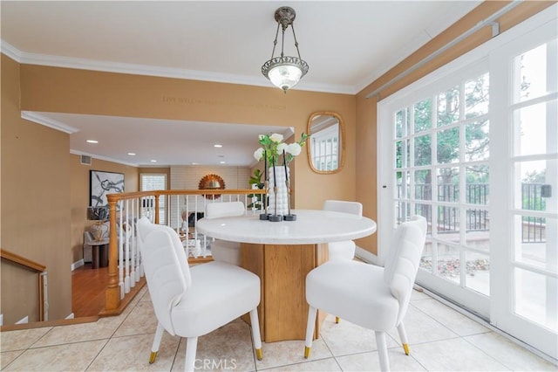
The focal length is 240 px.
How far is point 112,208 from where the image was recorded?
184cm

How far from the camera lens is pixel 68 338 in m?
1.52

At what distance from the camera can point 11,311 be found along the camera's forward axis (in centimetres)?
228

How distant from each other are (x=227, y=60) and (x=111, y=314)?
2.54m

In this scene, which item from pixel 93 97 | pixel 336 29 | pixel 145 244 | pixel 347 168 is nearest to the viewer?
pixel 145 244

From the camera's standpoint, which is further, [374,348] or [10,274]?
[10,274]

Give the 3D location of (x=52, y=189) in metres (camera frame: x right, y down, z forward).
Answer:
(-2.76, 0.04, 2.91)

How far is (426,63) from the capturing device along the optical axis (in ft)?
7.03

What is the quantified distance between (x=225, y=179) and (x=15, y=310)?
6.89 m

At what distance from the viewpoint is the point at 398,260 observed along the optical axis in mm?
989

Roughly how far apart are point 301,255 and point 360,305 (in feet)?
1.58

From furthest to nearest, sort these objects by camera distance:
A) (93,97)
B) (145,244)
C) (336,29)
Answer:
(93,97)
(336,29)
(145,244)

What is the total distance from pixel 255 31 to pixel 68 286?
156 inches

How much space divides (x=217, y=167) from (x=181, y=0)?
7.50 meters

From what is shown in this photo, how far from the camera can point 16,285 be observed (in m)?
2.34

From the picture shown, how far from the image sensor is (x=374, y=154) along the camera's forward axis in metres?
2.91

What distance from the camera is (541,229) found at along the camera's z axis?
1.41 metres

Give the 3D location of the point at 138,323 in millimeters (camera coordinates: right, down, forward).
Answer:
(-1004, 979, 1697)

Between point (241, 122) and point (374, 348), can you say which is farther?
point (241, 122)

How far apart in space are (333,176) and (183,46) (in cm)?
227

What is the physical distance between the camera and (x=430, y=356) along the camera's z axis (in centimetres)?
135

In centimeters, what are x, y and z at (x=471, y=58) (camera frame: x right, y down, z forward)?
(142, -94, 176)

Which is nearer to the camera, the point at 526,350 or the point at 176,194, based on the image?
the point at 526,350
